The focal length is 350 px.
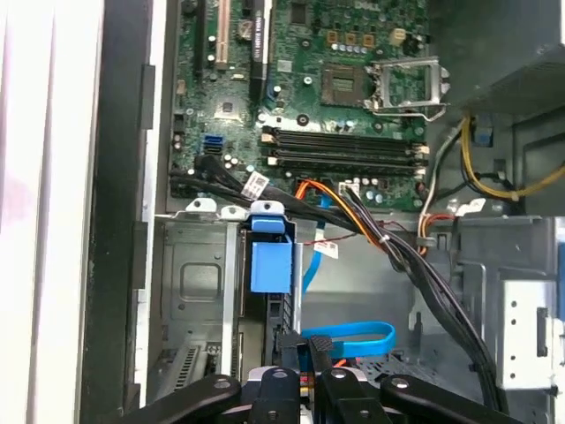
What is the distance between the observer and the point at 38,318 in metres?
0.316

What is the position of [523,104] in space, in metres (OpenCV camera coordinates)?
(0.215, -0.100, 0.306)

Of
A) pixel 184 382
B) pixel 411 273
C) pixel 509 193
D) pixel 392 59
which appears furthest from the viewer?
pixel 392 59

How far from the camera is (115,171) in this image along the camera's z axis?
160 millimetres

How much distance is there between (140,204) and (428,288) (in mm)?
198

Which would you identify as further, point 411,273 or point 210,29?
point 210,29

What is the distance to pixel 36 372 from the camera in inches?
12.37

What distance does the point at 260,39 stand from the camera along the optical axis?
0.261m

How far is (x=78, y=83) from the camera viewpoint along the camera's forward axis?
0.328 m

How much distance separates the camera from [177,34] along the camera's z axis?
32.2 centimetres

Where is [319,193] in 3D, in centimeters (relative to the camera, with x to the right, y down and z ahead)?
(3.5, -2.1, 32.2)

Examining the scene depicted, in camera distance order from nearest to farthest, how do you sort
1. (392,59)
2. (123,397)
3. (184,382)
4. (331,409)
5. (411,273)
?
1. (331,409)
2. (123,397)
3. (184,382)
4. (411,273)
5. (392,59)

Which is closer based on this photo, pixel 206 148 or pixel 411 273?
pixel 411 273

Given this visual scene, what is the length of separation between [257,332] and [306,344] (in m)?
0.038

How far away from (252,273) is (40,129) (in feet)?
0.905

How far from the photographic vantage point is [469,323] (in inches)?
9.40

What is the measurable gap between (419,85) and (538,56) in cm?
12.7

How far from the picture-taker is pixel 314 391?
121 mm

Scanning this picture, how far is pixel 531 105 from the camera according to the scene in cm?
30.7

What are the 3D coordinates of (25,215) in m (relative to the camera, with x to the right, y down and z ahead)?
(-0.235, -0.002, 0.318)

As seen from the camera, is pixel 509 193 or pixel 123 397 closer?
pixel 123 397

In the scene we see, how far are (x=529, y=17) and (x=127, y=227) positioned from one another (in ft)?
0.950
